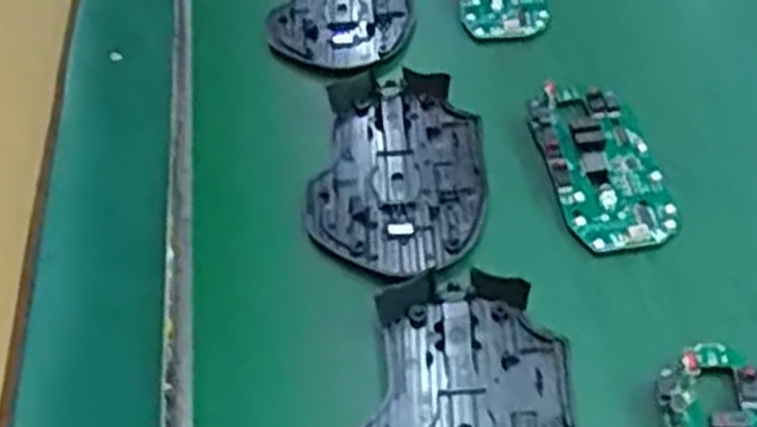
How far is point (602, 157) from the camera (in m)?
0.41
